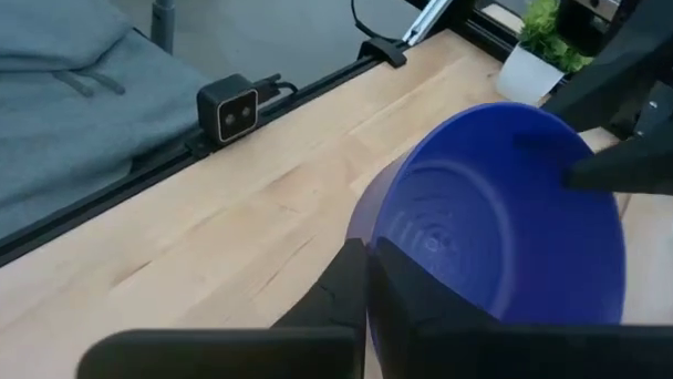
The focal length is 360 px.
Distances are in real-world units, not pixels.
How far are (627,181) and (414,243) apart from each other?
0.261 feet

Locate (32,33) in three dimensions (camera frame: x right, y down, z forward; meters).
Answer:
(-0.413, -0.211, 0.483)

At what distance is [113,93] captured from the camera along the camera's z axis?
534 millimetres

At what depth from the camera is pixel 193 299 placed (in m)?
0.244

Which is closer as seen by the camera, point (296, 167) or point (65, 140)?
point (296, 167)

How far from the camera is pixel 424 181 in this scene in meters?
0.147

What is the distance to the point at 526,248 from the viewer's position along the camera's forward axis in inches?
6.28

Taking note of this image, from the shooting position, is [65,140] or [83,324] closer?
[83,324]

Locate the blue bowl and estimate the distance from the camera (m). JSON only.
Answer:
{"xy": [501, 223], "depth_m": 0.161}

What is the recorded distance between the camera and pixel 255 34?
1.865 m

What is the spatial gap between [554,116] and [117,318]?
0.866ft

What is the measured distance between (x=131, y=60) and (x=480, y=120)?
0.616 metres

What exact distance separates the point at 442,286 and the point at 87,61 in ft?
2.091

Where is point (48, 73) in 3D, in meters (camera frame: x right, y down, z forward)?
(-0.409, -0.164, 0.503)

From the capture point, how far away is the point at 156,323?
0.754 ft

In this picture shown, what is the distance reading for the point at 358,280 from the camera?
2.99 inches

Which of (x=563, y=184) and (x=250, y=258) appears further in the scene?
(x=250, y=258)

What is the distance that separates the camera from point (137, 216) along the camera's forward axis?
270mm
